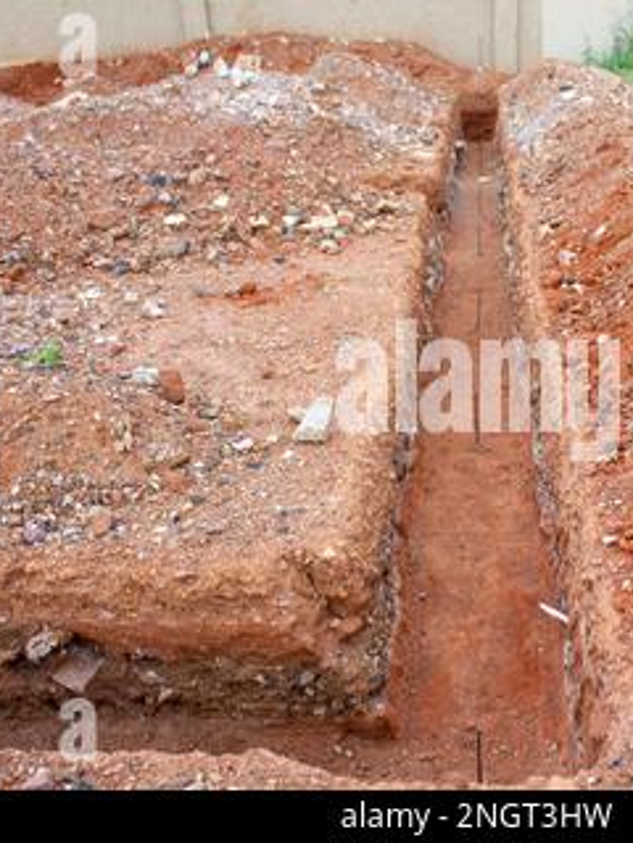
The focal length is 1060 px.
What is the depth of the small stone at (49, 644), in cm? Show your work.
Endpoints: (26, 659), (67, 633)
Physical size ~ 16.1 cm
Size in pixels = sqrt((67 - 26)**2 + (659 - 633)**2) = 49 px
Depth = focal length * physical size / size in pixels = 1060 * 16.1 / 49 = 348.3 cm
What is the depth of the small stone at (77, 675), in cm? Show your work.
Endpoints: (89, 652), (64, 689)
Physical size ~ 14.8 cm
Size in pixels = sqrt((89 - 64)**2 + (689 - 652)**2) = 45 px
Depth = focal length * physical size / size in pixels = 1060 * 14.8 / 45 = 348.6 cm
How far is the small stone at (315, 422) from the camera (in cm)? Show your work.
Endpoints: (328, 397), (306, 442)
Physical size ~ 19.8 cm
Size in pixels = sqrt((328 - 306)**2 + (442 - 397)**2) = 50 px
Depth = focal length * physical size / size in pixels = 1060 * 19.8 / 50 = 419.8 cm
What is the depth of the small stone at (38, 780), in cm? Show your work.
Endpoints: (18, 785), (54, 785)
Physical size ~ 9.2 cm
Size in pixels = 54 - 18 = 36 px
Depth = focal length * physical size / size in pixels = 1060 * 9.2 / 36 = 270.9 cm
